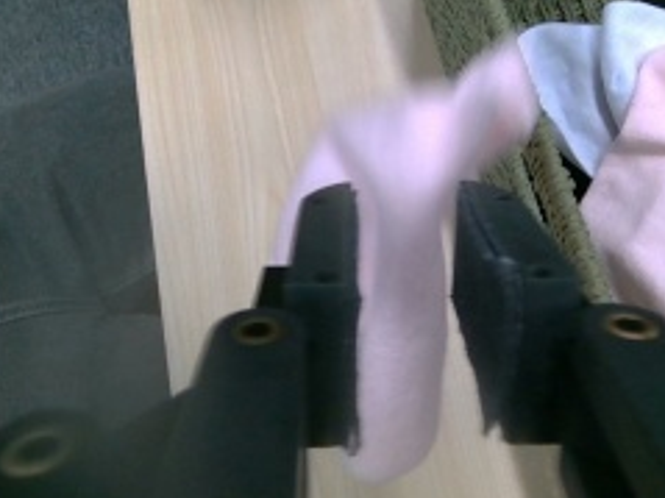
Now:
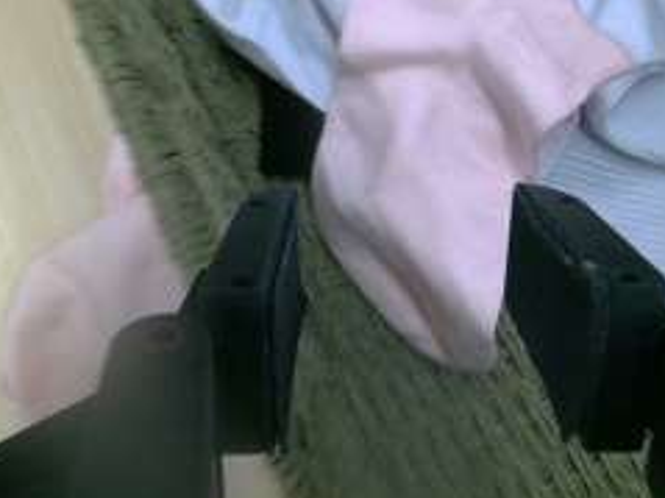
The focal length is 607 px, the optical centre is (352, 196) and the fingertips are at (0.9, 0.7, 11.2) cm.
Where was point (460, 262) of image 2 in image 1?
out of view
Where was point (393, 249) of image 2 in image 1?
[643, 286]
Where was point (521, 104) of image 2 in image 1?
out of view
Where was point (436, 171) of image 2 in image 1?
out of view
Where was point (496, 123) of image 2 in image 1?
out of view
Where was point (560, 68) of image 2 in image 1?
out of view
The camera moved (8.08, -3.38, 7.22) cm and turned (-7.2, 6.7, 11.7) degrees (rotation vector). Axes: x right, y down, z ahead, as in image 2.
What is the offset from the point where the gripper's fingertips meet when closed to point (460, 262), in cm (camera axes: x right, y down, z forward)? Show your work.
Same point in image 1: out of view, so can't triangulate
Depth by eye ≈ 19.3 cm
Right of the camera = (x - centre x) * depth / focal length = (460 - 352) * 19.3 / 607 = 3.4 cm
Down from the camera = (y - centre y) * depth / focal length = (262 - 196) * 19.3 / 607 = 2.1 cm
Offset = (right, down, depth) - fingertips = (3.4, 2.1, 19.3) - (0.9, 0.7, 11.2) = (2.5, 1.4, 8.1) cm
Between the fingers? no
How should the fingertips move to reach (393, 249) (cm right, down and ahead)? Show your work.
Same point in image 1: (643, 286)
Lens distortion: small
With the camera's turn undone = (643, 286) rotated by (7.2, -6.7, -11.7) degrees = (563, 157)
Shift in x = 563 - 393 = 170 px
Pixels from centre = 563 - 352 = 211 px
Depth = (focal length * move right - pixels from centre * move ahead) / shift = (607 * 8.08 - 211 * 7.22) / 170 = (4904.56 - 1523.42) / 170 = 3381.14 / 170 = 19.9 cm
Right of the camera = (x - centre x) * depth / focal length = (393 - 352) * 19.9 / 607 = 1.3 cm
Down from the camera = (y - centre y) * depth / focal length = (249 - 196) * 19.9 / 607 = 1.7 cm
Offset = (right, down, depth) - fingertips = (1.3, 1.7, 19.9) - (0.9, 0.7, 11.2) = (0.4, 1.0, 8.7) cm
Between the fingers? no
